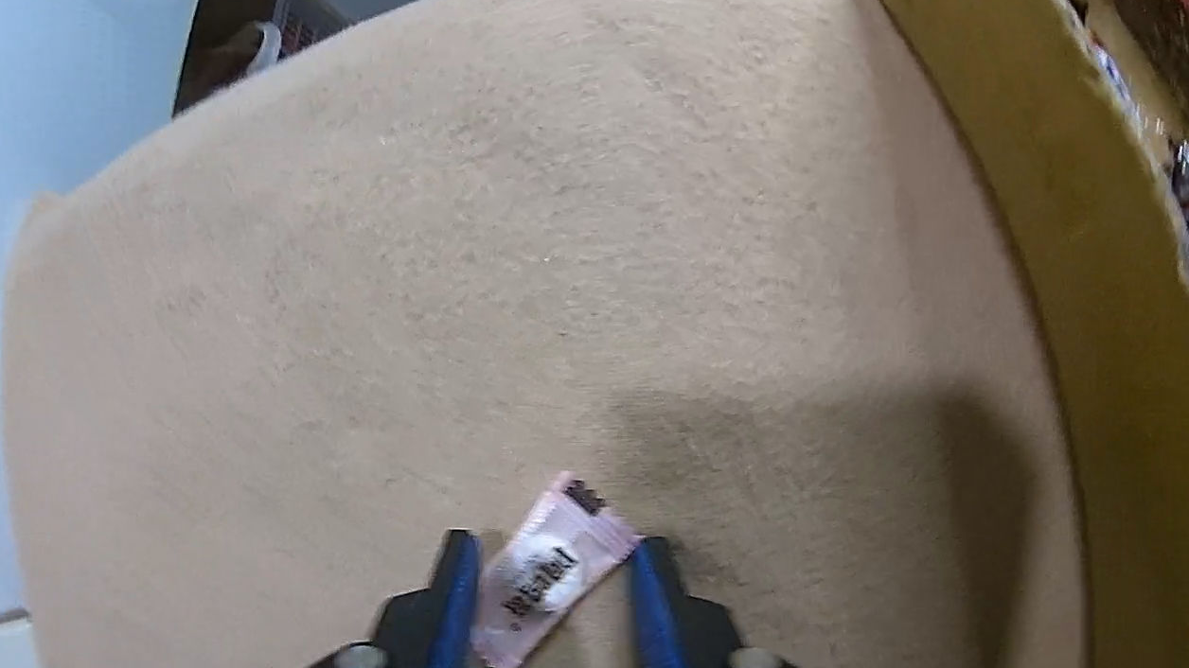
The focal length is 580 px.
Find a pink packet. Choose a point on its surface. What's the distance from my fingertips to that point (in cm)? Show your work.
Where the fingertips would meet: at (554, 564), depth ≈ 12.9 cm
Pink packet: at (569, 541), depth ≈ 12.7 cm
Forward = object depth - fingertip depth = 12.7 - 12.9 = -0.2 cm
Right of the fingertips ≈ 0.3 cm
Down from the fingertips ≈ -0.6 cm
Distance = sqrt(forward^2 + right^2 + down^2) = sqrt((-0.2)^2 + 0.3^2 + (-0.6)^2) = 0.7 cm
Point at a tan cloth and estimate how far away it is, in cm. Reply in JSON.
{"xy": [652, 221], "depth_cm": 12.3}
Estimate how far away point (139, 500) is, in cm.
17.6
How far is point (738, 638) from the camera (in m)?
0.085
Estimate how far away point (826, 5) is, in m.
0.108
